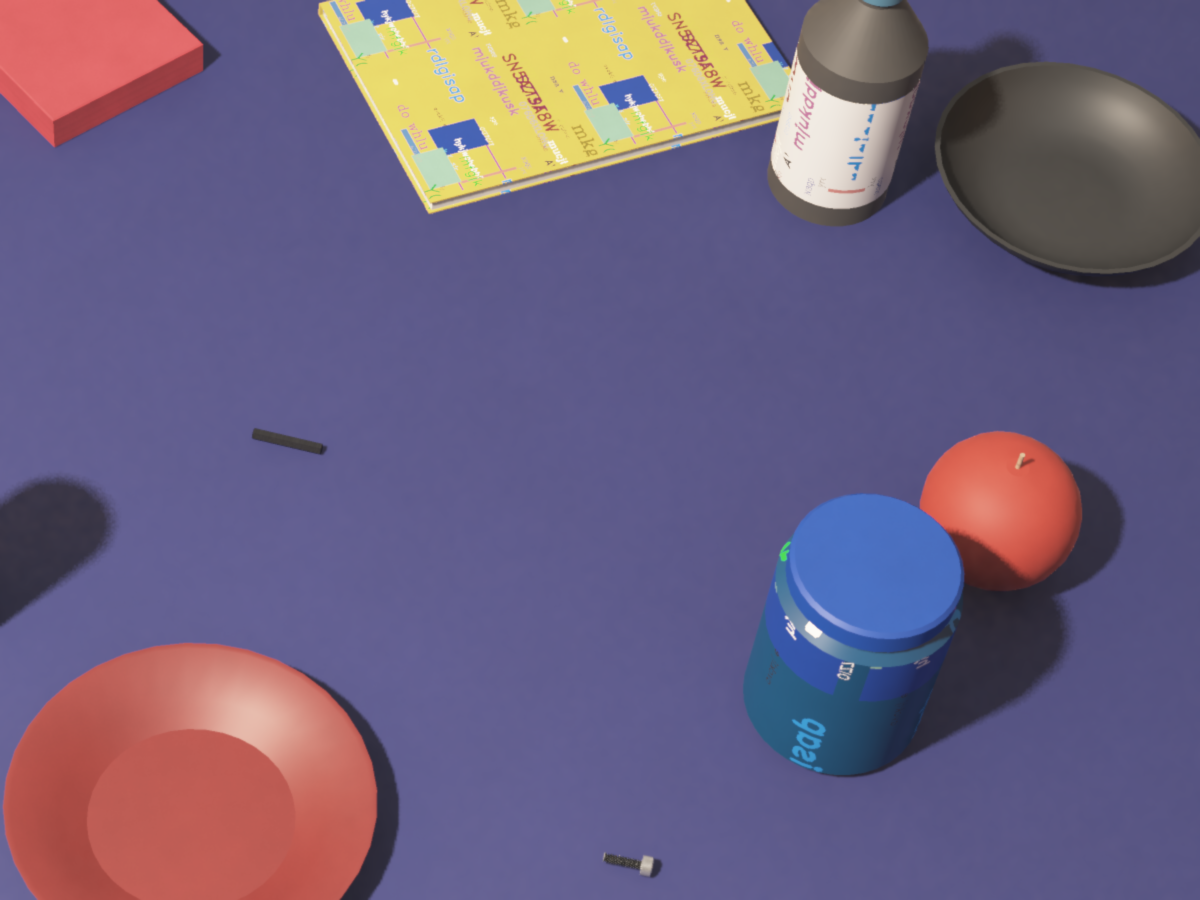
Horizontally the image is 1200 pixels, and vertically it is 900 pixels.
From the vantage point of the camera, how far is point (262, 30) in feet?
5.34

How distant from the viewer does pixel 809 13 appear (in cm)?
151.9

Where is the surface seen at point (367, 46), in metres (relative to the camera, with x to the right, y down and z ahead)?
(-0.133, -0.230, 1.616)

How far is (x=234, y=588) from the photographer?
1.39 metres

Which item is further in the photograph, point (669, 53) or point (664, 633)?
point (669, 53)

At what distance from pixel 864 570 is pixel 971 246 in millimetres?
353

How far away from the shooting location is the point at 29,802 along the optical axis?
50.77 inches

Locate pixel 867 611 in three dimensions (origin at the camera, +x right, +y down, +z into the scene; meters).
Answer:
(0.121, 0.073, 1.280)

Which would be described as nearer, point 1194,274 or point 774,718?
point 774,718

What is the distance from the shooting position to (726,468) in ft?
4.84

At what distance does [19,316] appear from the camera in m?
1.48

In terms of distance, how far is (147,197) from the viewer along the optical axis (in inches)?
60.64

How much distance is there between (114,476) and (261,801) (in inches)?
8.03

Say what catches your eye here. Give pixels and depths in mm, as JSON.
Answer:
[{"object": "jar", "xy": [853, 633], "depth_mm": 1275}]

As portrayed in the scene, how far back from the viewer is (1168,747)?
1402 millimetres

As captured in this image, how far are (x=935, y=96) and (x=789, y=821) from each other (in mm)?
504

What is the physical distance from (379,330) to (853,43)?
0.960ft

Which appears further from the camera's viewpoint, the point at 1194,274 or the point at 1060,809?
the point at 1194,274
